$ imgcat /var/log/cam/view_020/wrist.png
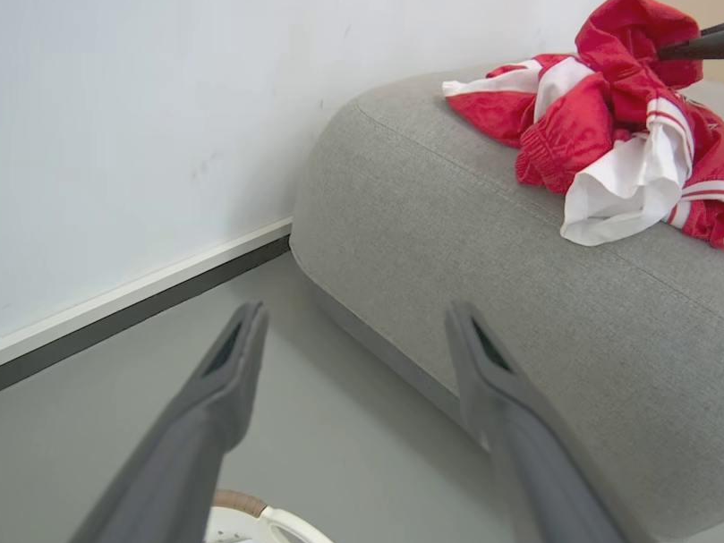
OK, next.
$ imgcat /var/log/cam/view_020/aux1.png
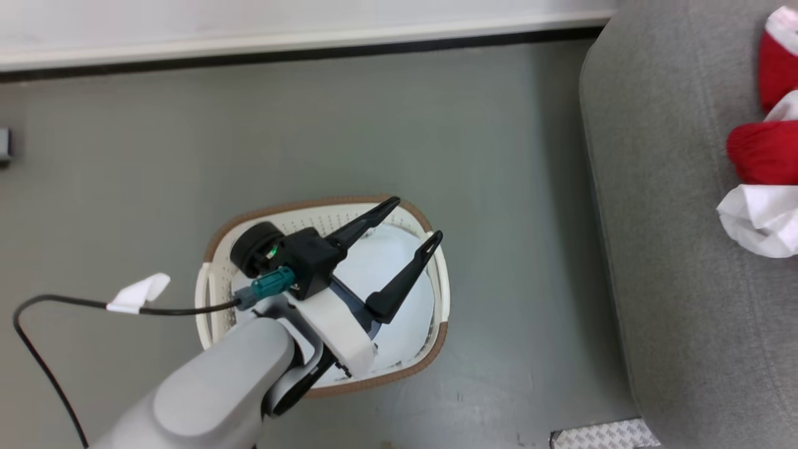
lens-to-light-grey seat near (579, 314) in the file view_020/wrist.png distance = 37.3 centimeters
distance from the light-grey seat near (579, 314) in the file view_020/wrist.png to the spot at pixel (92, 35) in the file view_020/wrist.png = 46.8 centimeters
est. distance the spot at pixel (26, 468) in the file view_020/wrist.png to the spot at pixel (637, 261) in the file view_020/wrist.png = 58.7 centimeters
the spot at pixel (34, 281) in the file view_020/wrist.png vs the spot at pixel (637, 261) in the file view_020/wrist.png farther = the spot at pixel (34, 281) in the file view_020/wrist.png
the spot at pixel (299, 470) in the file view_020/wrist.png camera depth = 48.0 centimeters
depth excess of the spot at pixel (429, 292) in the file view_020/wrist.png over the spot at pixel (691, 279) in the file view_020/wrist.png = 10.6 centimeters
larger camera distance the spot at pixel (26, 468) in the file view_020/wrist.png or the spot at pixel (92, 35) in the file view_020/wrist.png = the spot at pixel (26, 468) in the file view_020/wrist.png
